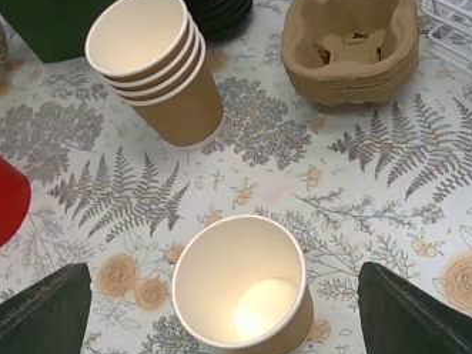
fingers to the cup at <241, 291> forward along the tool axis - 149 mm
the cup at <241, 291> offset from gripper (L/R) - right: 12 mm
